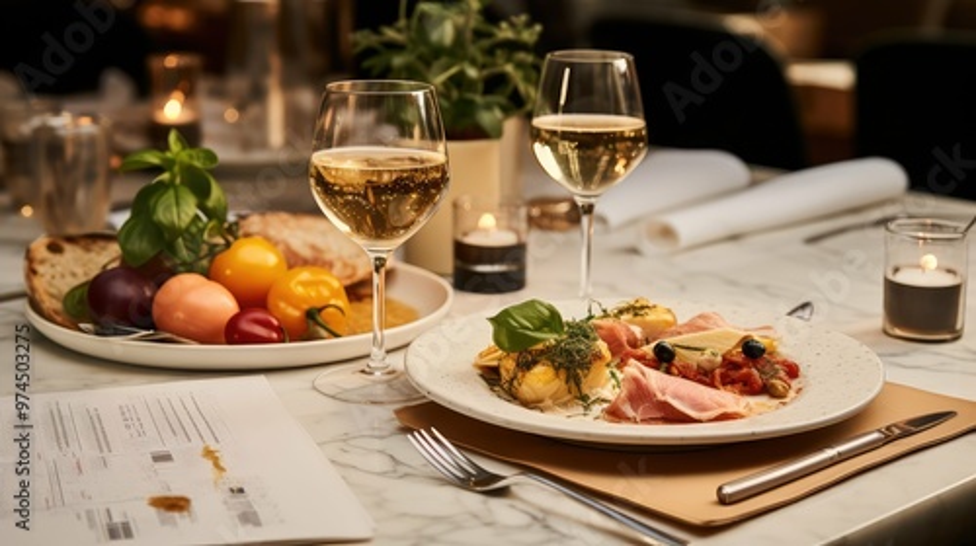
Measured from the camera, the closer of the green herb sprig near 176,209 and the prosciutto slice near 670,400 is the prosciutto slice.
The distance separating the knife near 824,457 and the wine glass near 375,197 is roughly 1.0 feet.
A straight line from the white dinner plate near 801,342 to the prosciutto slice near 670,400 would be 0.6 feet long.
